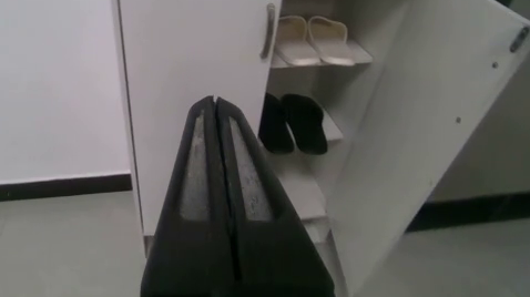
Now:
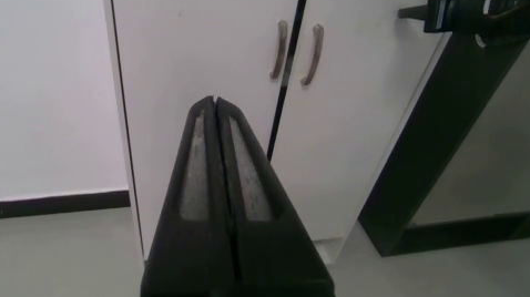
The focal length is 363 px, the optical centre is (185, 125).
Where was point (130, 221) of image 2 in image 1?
[132, 204]
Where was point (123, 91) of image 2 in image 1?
[126, 68]
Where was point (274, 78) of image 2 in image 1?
[264, 58]
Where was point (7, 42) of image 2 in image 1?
[16, 29]
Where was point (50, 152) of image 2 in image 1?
[55, 135]
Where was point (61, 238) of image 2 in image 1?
[65, 219]
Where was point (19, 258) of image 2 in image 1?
[25, 237]
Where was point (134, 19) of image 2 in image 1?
[137, 1]
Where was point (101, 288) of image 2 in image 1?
[103, 265]
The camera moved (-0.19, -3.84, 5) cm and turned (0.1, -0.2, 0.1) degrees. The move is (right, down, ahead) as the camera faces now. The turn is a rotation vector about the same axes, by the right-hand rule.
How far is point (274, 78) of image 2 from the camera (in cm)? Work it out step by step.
Match in image 1: (264, 58)
Lens distortion: small
Without the rotation = (264, 58) rotated by (-0.1, 0.2, -0.1) degrees = (265, 58)
Shift in y = 58 − 78 = -20 px
Pixels from centre = 58 − 125 = -67 px
Depth = (focal length × move down − pixels from centre × move ahead) ÷ shift = (363 × (-3.84) − (-67) × 5) ÷ (-20) = (-1393.92 − (-335)) ÷ (-20) = -1058.92 ÷ (-20) = 52.9 cm
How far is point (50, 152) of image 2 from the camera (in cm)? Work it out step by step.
Match in image 1: (55, 135)
Lens distortion: small
Without the rotation = (55, 135) rotated by (-0.1, 0.2, -0.1) degrees = (56, 136)
Shift in y = 136 − 152 = -16 px
Pixels from centre = 136 − 125 = 11 px
Depth = (focal length × move down − pixels from centre × move ahead) ÷ shift = (363 × (-3.84) − 11 × 5) ÷ (-16) = (-1393.92 − 55) ÷ (-16) = -1448.92 ÷ (-16) = 90.6 cm
